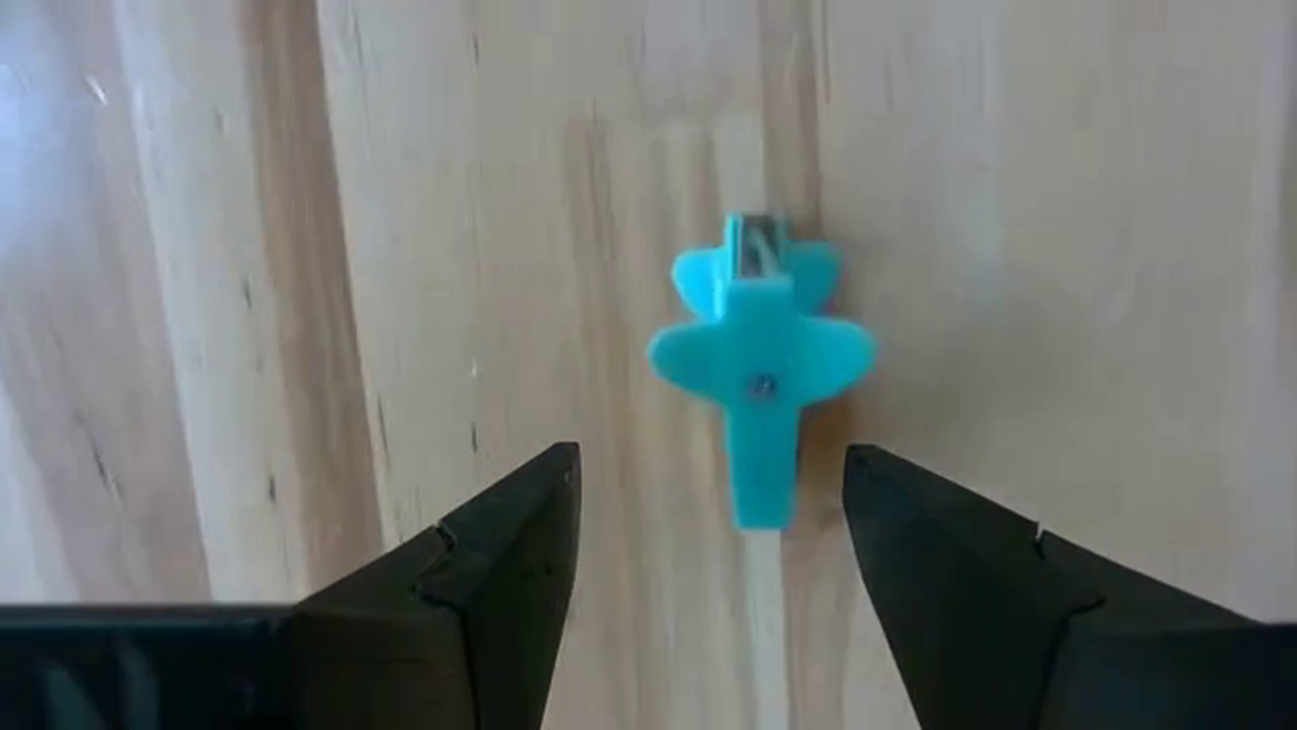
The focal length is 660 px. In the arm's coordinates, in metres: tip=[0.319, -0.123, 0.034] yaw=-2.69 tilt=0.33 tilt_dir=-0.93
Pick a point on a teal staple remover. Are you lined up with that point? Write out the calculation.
Teal staple remover: pixel (760, 376)
Where the gripper would land: (709, 454)
Error right in the picture ≈ 0.007 m
Error up in the picture ≈ 0.019 m
Picture right, in the arm's axes = (cos(yaw), sin(yaw)) = (cos(-2.69), sin(-2.69)) = (-0.900, -0.436)
Picture up, in the arm's axes = (-sin(yaw), cos(yaw)) = (0.436, -0.900)
Move = error right × picture right + error up × picture up = 0.007 × (-0.900, -0.436) + 0.019 × (0.436, -0.900) = (0.002, -0.020) m
Goal = tip + move = (0.319, -0.123) + (0.002, -0.020) = (0.321, -0.143) m
Distance to move = √(0.002² + (-0.020)²) = 0.02010 m
Lined up (within 0.02 m)? 0.02010 ≥ 0.02, so no
